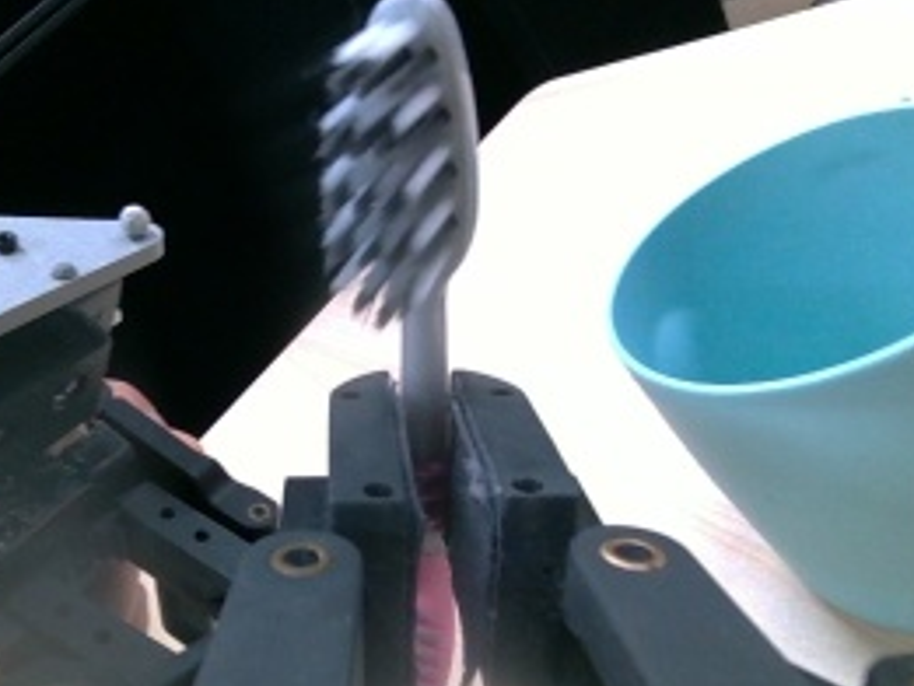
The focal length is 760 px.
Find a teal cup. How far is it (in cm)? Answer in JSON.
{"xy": [856, 456], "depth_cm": 14.2}
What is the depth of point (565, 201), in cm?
47.3
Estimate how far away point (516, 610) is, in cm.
8.1
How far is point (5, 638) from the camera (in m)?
0.142
